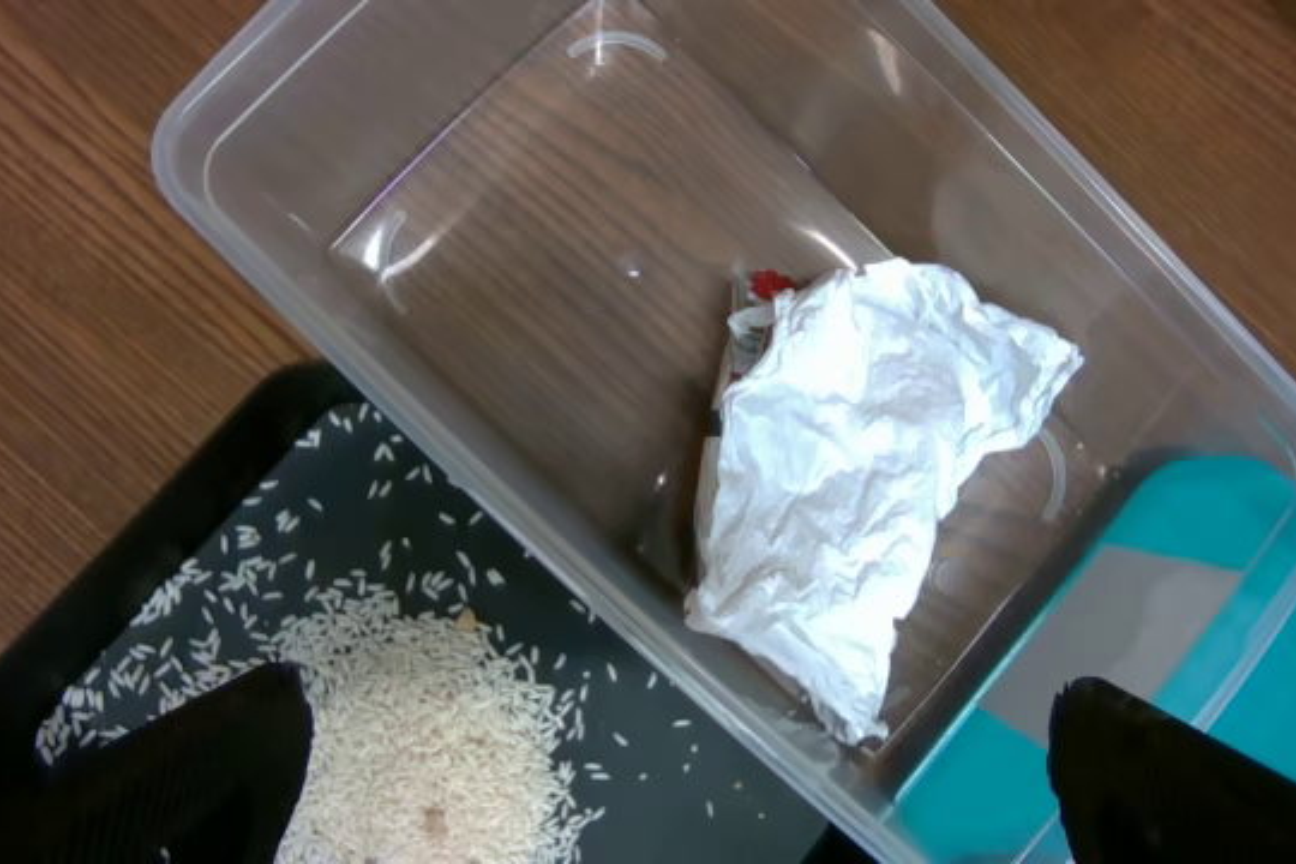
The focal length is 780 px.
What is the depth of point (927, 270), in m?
0.30
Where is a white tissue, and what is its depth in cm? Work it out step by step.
Position in the image: (903, 382)
Endpoints: (720, 412), (937, 526)
Apparent size = √((937 - 720)² + (526 - 412)²) = 245 px
Real size ≈ 8.0 cm
Distance = focal length · real size / apparent size = 780 · 8.0 / 245 = 25.5 cm
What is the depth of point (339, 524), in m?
0.28
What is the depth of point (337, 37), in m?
0.21
